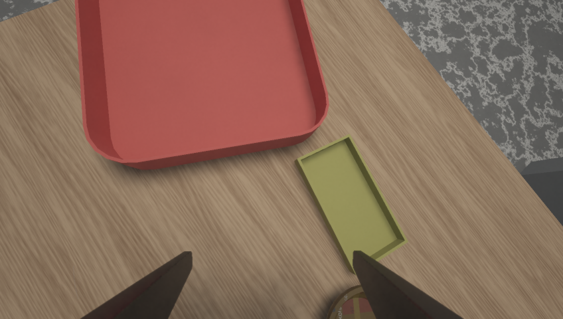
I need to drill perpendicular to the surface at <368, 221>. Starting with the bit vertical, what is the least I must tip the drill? 0 degrees
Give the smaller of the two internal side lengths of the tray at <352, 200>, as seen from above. 0.061m
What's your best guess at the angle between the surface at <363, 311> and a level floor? 0 degrees
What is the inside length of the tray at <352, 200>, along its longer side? 0.122m
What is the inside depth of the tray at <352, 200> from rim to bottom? 0.012m
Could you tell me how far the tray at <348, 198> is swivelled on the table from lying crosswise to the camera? 63 degrees
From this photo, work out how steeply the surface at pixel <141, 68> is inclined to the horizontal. 0 degrees
